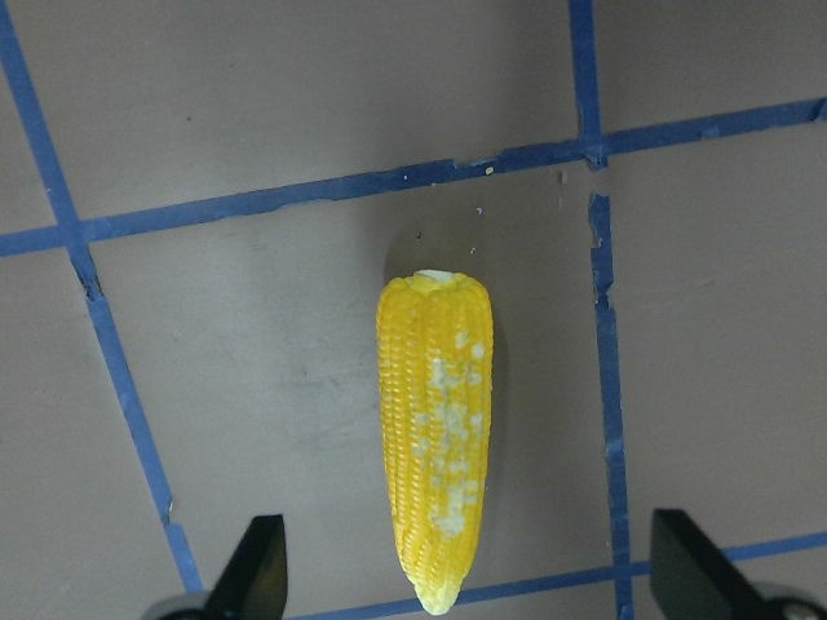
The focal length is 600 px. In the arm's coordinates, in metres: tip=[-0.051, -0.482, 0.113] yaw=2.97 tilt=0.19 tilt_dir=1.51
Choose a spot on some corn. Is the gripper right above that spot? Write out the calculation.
Corn: at (436, 428)
Going straight down, the gripper lands at: (444, 404)
Gap right in the picture ≈ -0.003 m
Gap up in the picture ≈ -0.010 m
Picture right, in the arm's axes = (cos(yaw), sin(yaw)) = (cos(2.97), sin(2.97)) = (-0.985, 0.171)
Picture up, in the arm's axes = (-sin(yaw), cos(yaw)) = (-0.171, -0.985)
Move = gap right × picture right + gap up × picture up = -0.003 × (-0.985, 0.171) + (-0.010) × (-0.171, -0.985) = (0.005, 0.009) m
Goal = tip + move = (-0.051, -0.482) + (0.005, 0.009) = (-0.046, -0.473) m
Distance to move = √(0.005² + 0.009²) = 0.010 m
Lined up (within 0.02 m)? 0.010 < 0.02, so yes
